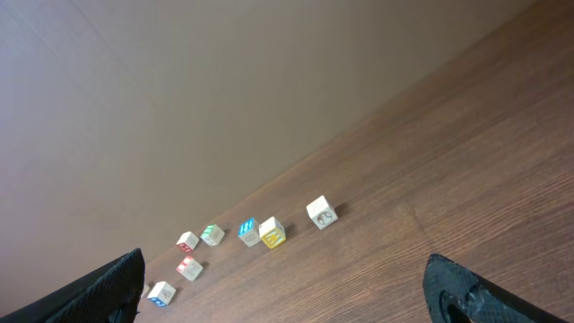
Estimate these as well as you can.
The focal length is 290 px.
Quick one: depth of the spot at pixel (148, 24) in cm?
52.5 centimetres
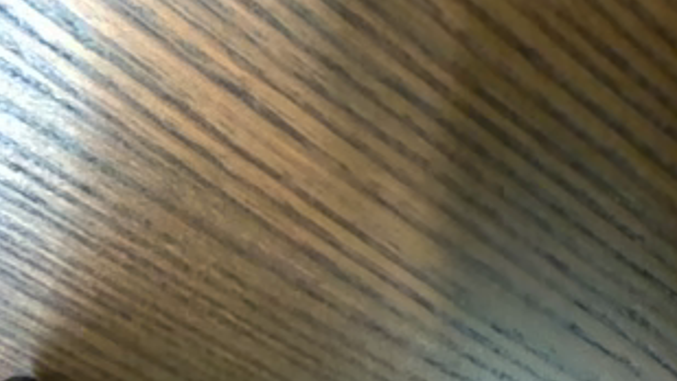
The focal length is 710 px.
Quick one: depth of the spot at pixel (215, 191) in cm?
8.8 centimetres
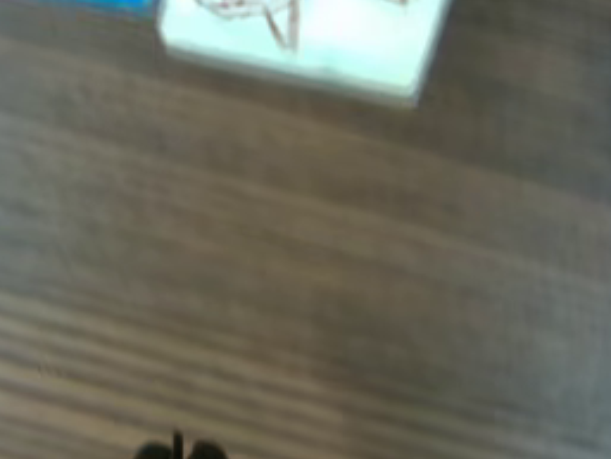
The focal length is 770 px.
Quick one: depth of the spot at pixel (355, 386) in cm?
14.4 centimetres
